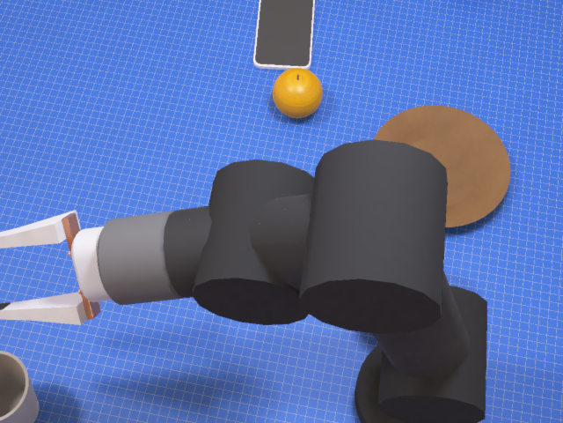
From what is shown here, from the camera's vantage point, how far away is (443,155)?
108.0 centimetres

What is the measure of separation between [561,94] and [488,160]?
0.150 m

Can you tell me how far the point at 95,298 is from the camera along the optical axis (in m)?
0.753

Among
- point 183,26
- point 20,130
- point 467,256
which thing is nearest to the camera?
point 467,256

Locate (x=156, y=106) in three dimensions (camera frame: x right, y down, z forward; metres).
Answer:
(-0.158, -0.132, 1.118)

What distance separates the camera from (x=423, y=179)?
0.598m

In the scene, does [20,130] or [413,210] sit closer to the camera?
[413,210]

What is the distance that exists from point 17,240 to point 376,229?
0.342 m

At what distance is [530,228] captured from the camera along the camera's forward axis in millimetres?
1039

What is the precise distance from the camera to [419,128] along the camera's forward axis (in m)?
1.091

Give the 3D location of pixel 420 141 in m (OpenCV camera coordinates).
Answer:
(0.171, -0.086, 1.090)

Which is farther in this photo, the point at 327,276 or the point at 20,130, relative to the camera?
the point at 20,130

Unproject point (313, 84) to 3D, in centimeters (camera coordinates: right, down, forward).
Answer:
(3.9, -15.3, 107.1)

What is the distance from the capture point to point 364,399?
0.910m

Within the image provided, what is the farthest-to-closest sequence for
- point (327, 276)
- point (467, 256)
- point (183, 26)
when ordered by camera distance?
1. point (183, 26)
2. point (467, 256)
3. point (327, 276)

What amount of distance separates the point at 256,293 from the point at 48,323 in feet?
1.276

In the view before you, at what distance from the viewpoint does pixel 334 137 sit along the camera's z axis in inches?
43.17

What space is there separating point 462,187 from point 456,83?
154mm

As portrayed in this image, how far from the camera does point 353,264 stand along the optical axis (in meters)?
0.563

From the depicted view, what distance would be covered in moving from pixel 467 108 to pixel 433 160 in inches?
20.94

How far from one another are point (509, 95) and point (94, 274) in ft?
2.039

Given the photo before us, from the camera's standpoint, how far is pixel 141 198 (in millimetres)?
1057

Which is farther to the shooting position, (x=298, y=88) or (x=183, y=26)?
(x=183, y=26)
